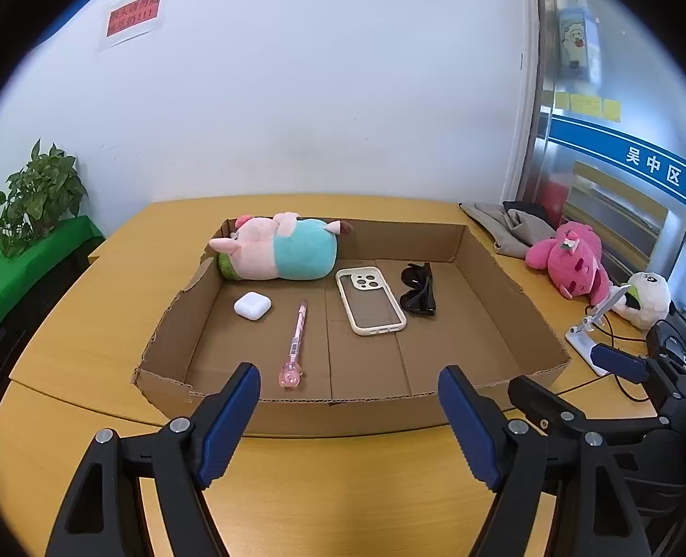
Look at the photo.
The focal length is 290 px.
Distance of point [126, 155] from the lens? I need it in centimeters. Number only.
73.6
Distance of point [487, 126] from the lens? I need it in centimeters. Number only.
82.2
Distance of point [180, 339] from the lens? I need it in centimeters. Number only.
28.7
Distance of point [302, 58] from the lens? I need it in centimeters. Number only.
66.9
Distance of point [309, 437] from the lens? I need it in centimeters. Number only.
24.7
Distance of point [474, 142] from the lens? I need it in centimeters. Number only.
85.5
